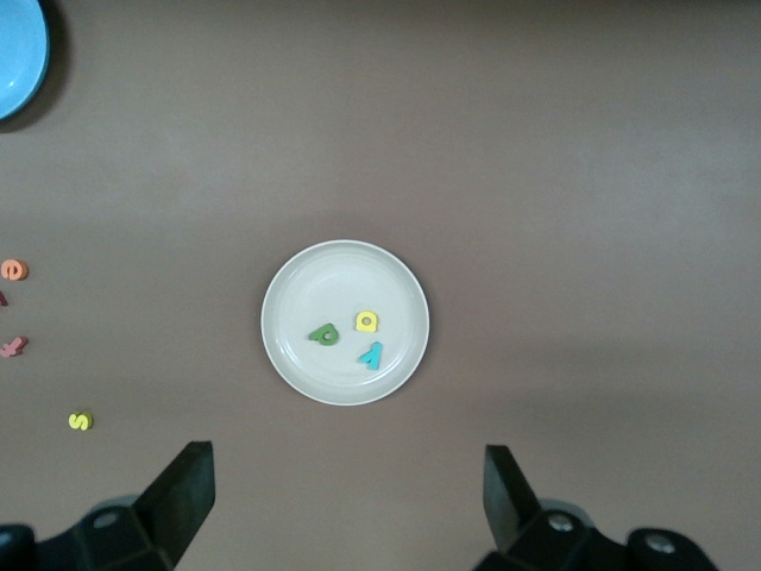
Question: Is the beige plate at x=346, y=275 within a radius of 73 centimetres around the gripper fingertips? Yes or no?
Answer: Yes

